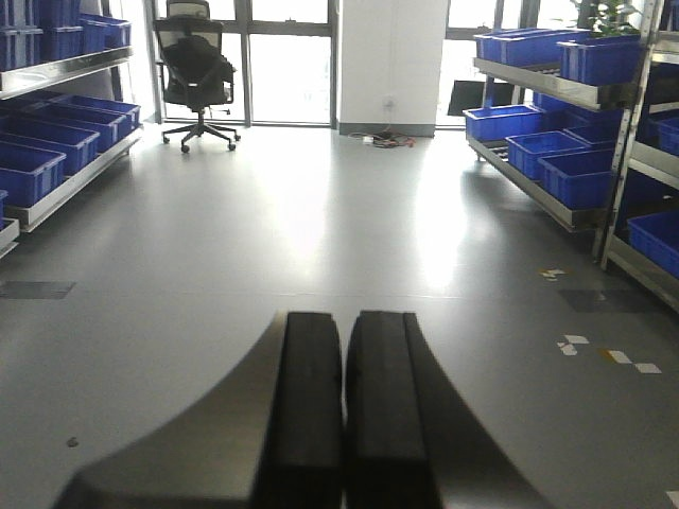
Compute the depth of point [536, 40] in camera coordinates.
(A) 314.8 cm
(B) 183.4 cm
A
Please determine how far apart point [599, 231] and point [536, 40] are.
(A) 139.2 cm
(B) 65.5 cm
A
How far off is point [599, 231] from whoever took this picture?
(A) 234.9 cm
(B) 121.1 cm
A
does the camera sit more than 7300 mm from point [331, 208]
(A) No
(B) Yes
A
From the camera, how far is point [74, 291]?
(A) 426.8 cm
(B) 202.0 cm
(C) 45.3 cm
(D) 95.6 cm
B
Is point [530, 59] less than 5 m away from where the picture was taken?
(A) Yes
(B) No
A
